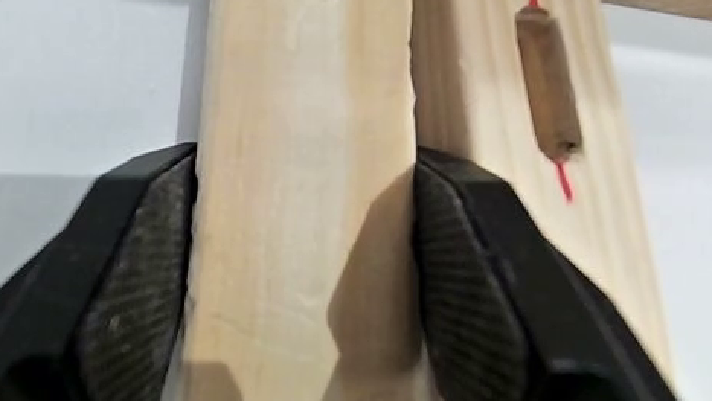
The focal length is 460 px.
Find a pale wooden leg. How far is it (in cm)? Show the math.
Location: (307, 26)
Endpoints: (198, 132), (413, 132)
Apparent span = 413 - 198 = 215 px
Actual span ~ 4.1 cm
Depth = focal length * actual span / apparent span = 460 * 4.1 / 215 = 8.8 cm
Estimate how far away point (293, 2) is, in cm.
9.4
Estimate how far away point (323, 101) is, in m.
0.091
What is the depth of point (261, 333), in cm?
7.7
